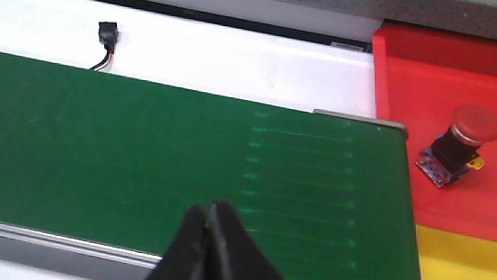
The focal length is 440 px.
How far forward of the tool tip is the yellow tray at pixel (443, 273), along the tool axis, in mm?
196
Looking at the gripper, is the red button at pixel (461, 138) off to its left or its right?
right
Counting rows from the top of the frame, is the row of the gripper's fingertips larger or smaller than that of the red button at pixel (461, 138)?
larger
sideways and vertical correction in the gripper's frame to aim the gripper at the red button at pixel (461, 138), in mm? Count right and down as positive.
(+206, +75)
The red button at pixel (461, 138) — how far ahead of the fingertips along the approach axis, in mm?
244
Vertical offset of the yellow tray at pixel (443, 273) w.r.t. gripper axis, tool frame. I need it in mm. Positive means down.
+172
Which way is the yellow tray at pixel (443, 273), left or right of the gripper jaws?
right
